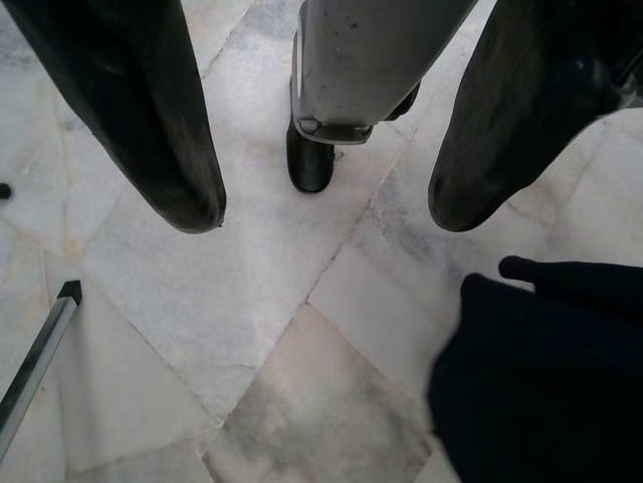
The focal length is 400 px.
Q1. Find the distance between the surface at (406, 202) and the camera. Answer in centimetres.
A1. The depth is 63.1 centimetres.

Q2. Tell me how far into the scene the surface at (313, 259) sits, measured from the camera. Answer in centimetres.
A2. The surface at (313, 259) sits about 62.3 centimetres away.

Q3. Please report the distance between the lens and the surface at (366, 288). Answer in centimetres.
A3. Roughly 62.7 centimetres from the viewpoint.

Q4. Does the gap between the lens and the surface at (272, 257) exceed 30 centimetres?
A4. yes

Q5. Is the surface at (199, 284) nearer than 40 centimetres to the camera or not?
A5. no

